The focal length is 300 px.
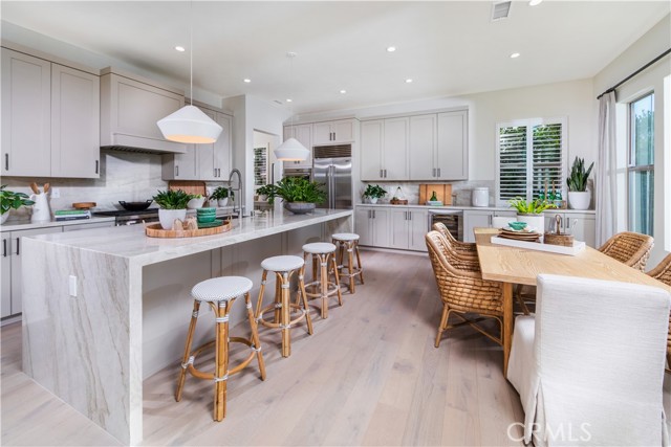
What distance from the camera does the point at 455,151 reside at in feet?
17.4

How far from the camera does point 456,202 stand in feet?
18.2

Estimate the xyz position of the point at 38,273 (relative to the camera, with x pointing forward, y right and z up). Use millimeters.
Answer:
(1736, -1711, -290)

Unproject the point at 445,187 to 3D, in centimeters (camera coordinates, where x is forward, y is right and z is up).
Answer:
(563, 205, 67)

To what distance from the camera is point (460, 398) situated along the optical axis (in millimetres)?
1734

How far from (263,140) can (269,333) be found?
5959 millimetres

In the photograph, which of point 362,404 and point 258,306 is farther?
point 258,306

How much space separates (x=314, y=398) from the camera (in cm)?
173

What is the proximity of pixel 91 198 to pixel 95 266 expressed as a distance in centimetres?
299

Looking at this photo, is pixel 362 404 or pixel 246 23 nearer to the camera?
pixel 362 404

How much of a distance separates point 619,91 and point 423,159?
2.68 metres

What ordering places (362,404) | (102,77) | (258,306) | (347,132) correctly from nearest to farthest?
(362,404), (258,306), (102,77), (347,132)

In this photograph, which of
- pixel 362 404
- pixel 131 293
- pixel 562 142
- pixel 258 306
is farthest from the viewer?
pixel 562 142

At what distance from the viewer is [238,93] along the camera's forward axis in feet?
17.2

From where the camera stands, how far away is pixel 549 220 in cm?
453

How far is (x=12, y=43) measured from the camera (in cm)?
279

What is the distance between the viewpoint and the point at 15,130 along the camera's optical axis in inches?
113

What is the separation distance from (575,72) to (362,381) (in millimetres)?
5148

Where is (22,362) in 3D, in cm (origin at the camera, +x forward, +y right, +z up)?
(201, -208, -93)

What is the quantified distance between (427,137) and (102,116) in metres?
4.83

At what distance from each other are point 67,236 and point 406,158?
5.07 m

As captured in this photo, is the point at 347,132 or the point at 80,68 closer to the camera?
the point at 80,68

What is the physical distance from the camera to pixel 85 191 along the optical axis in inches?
144
